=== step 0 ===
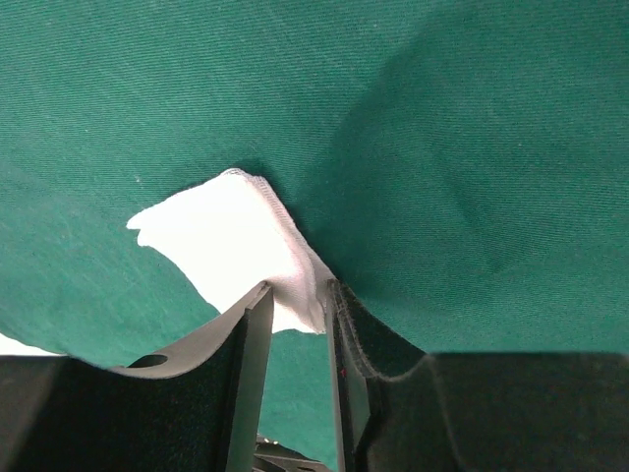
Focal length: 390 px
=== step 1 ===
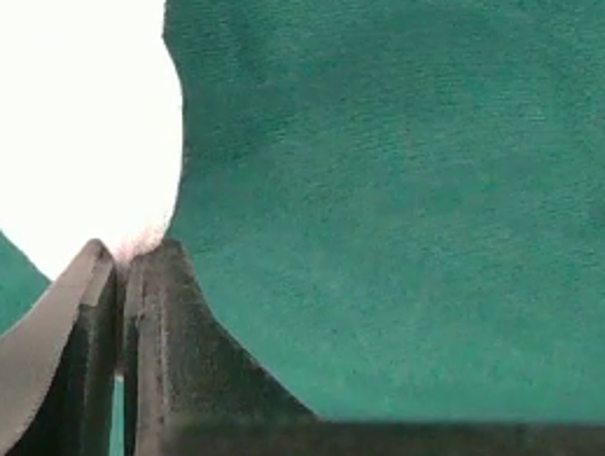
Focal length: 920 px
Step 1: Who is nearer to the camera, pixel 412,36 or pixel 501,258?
pixel 412,36
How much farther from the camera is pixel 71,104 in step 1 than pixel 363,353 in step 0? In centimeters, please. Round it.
7 cm
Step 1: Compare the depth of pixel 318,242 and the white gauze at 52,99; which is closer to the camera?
the white gauze at 52,99
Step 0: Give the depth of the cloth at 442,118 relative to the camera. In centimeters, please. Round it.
9 cm
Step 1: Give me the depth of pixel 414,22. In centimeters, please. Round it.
15 cm
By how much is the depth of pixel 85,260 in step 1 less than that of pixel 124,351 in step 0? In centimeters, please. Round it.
11 cm
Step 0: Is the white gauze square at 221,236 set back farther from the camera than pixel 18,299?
no
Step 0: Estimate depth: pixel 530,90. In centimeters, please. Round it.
9 cm
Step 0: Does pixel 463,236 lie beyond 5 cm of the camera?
yes
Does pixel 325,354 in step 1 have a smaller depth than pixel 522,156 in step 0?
no
